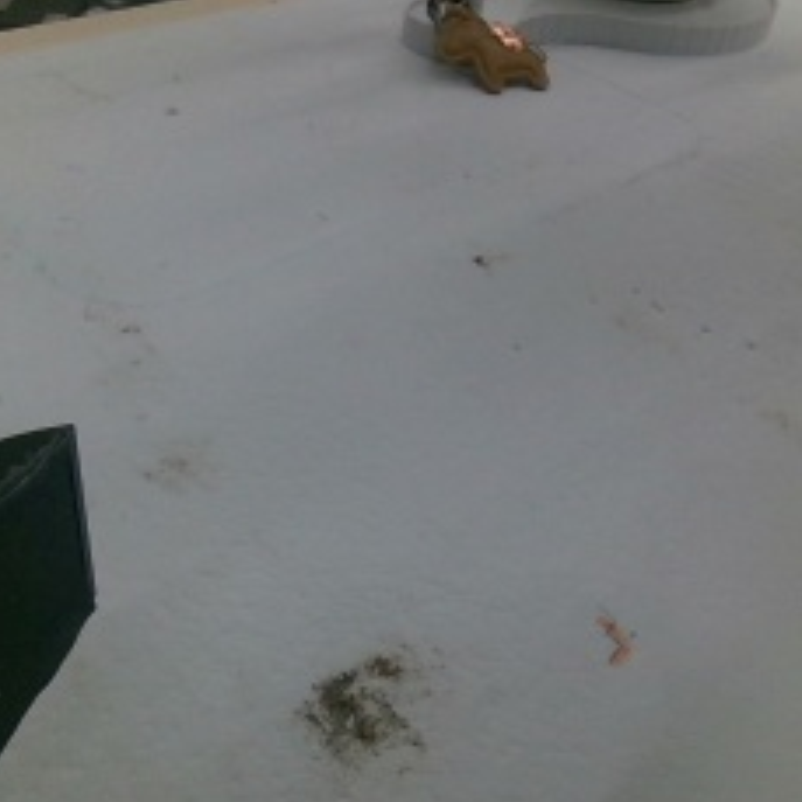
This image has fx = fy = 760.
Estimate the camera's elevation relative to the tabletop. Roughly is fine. 15 cm
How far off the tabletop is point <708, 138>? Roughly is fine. 0 cm
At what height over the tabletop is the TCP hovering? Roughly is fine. 6 cm
